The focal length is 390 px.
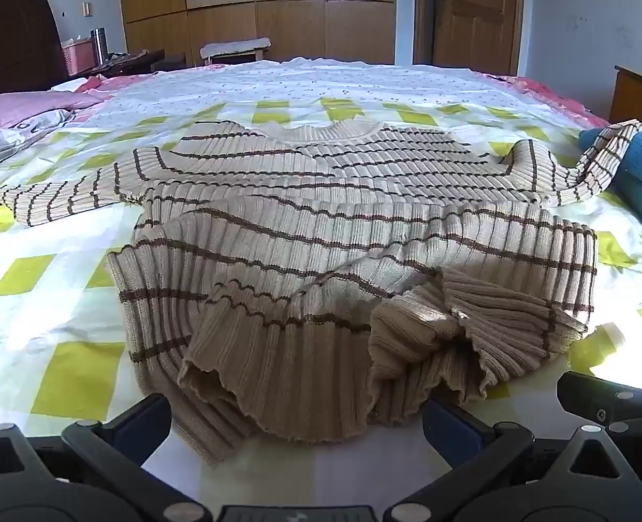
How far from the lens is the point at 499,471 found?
6.8cm

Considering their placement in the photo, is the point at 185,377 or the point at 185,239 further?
the point at 185,239

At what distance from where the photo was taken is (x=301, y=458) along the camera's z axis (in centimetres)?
16.4

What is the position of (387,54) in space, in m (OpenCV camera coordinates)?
(0.429, -1.322, 2.187)

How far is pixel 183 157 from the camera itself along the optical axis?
0.39m

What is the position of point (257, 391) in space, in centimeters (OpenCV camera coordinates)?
(-2.9, 5.8, 16.5)

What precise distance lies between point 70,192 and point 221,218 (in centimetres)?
23.7

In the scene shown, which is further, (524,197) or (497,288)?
(524,197)

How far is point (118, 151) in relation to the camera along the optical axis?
0.47m

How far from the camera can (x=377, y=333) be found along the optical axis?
0.583ft

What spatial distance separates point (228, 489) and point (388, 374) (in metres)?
0.09

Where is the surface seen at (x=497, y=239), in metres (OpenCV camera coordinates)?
(0.122, -0.018, 0.250)

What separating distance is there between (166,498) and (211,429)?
116mm

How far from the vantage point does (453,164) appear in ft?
1.33

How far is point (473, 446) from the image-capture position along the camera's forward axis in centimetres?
9.6

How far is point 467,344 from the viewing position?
0.600ft

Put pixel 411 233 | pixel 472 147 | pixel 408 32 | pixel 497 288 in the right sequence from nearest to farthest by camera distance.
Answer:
1. pixel 497 288
2. pixel 411 233
3. pixel 472 147
4. pixel 408 32

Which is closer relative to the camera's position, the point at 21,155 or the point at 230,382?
the point at 230,382

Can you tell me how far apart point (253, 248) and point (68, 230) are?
0.699ft

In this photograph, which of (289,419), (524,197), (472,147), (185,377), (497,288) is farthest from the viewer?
(472,147)

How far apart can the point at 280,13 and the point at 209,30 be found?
43.7 cm

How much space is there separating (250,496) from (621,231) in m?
0.44

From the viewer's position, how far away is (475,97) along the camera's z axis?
0.80 metres
